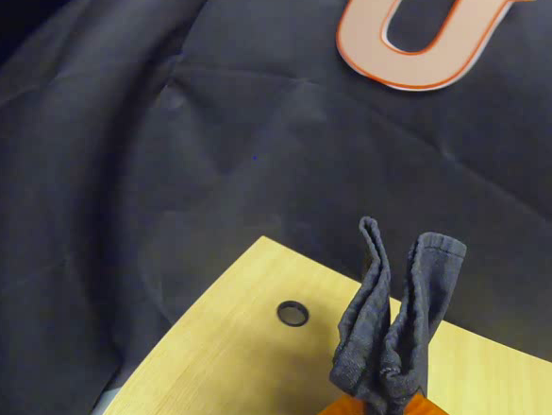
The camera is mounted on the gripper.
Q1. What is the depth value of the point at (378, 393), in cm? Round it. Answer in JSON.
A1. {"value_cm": 10}

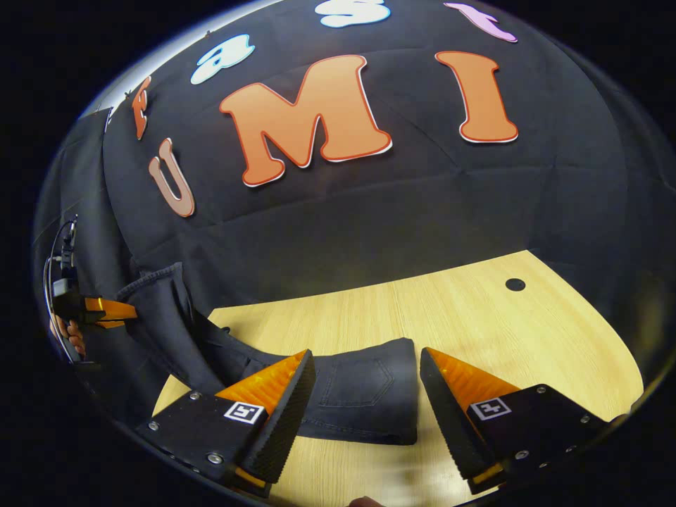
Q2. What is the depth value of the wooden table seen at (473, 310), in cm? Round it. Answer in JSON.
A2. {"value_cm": 40}

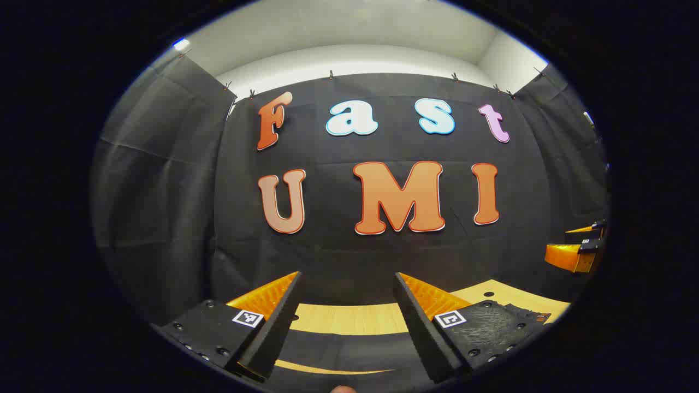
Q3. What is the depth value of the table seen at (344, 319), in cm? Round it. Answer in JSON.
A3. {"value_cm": 56}

